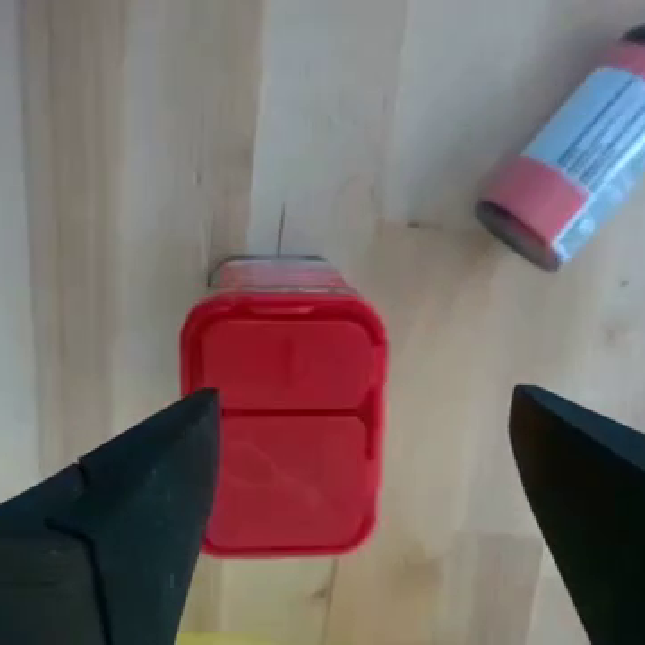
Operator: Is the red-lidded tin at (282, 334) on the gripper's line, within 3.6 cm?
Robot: Yes.
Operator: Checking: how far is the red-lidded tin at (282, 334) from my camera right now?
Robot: 12.9 cm.
